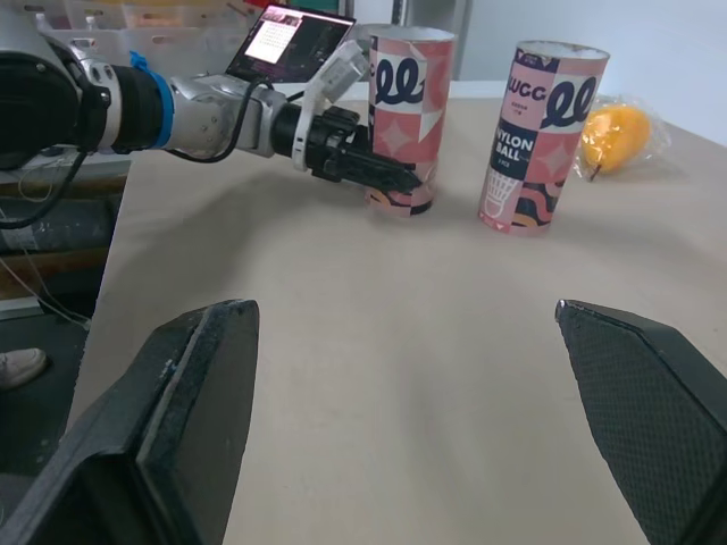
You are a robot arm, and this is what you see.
Seen from the camera, point column 212, row 81 lies at a depth of thirty-eight centimetres.
In this image, the depth of point column 286, row 131 is roughly thirty-nine centimetres.
Seen from the camera, point column 325, row 348 lies at a depth of twenty-seven centimetres.
Going straight from point column 410, row 181 to point column 411, row 435 covers twenty-two centimetres.
